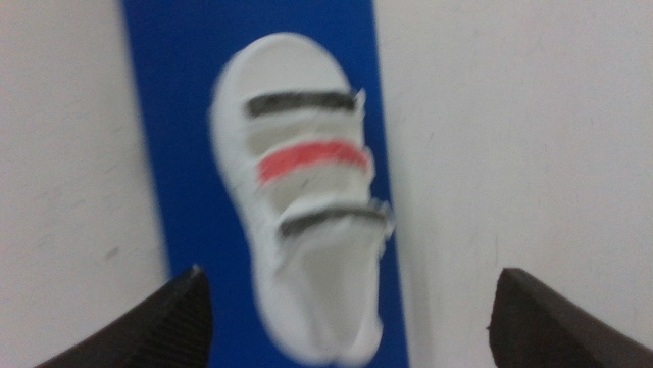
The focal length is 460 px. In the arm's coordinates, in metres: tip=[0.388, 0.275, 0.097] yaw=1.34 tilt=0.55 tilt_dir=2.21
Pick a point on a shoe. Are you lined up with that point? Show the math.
Shoe: at (306, 225)
Spot straight below the gripper: (289, 283)
Error right in the picture ≈ 0.004 m
Error up in the picture ≈ 0.021 m
Picture right, in the arm's axes = (cos(yaw), sin(yaw)) = (cos(1.34), sin(1.34)) = (0.229, 0.973)
Picture up, in the arm's axes = (-sin(yaw), cos(yaw)) = (-0.973, 0.229)
Move = error right × picture right + error up × picture up = 0.004 × (0.229, 0.973) + 0.021 × (-0.973, 0.229) = (-0.020, 0.009) m
New position = tip + move = (0.388, 0.275) + (-0.020, 0.009) = (0.368, 0.284) m
Distance to move = √((-0.020)² + 0.009²) = 0.022 m
Lined up (within 0.02 m)? 0.022 ≥ 0.02, so no
